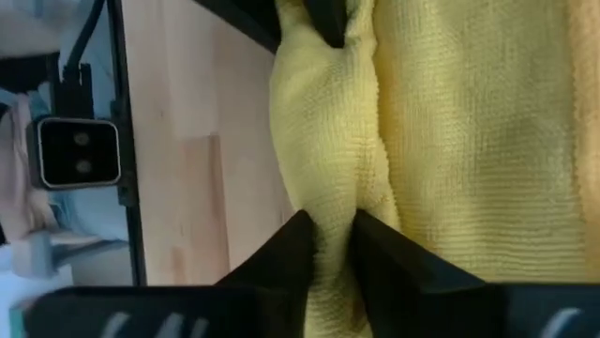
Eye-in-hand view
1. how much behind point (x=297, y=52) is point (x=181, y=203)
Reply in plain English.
The range offset of point (x=181, y=203) beyond point (x=297, y=52) is 8.3 cm.
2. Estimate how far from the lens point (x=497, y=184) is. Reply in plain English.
Measured from the camera, point (x=497, y=184) is 9.5 cm away.
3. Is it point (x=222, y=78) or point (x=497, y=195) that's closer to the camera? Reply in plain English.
Between point (x=222, y=78) and point (x=497, y=195), the one more in the foreground is point (x=497, y=195).
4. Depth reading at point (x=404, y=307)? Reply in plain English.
The depth of point (x=404, y=307) is 6.3 cm.
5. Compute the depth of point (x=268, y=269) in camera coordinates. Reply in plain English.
Point (x=268, y=269) appears at a camera distance of 6.4 cm.
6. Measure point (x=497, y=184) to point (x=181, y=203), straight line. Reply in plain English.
Point (x=497, y=184) and point (x=181, y=203) are 16.9 cm apart.
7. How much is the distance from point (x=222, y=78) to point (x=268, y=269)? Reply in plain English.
The estimated distance from point (x=268, y=269) to point (x=222, y=78) is 12.6 cm.
